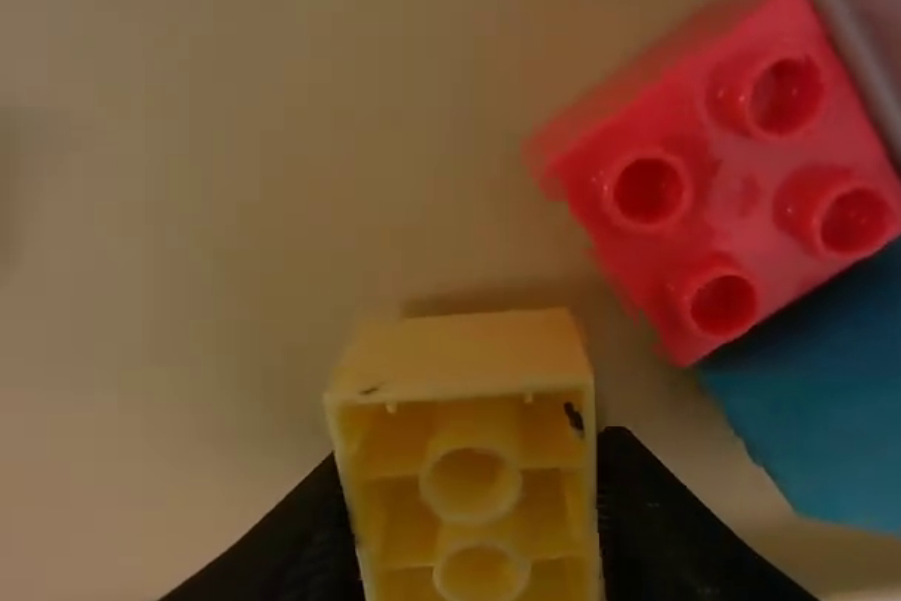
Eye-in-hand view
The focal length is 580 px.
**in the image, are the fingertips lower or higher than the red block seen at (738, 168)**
lower

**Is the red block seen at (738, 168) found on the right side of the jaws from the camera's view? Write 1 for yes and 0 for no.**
1

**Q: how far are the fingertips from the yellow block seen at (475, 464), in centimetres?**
2.1

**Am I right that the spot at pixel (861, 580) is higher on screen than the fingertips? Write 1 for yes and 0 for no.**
0

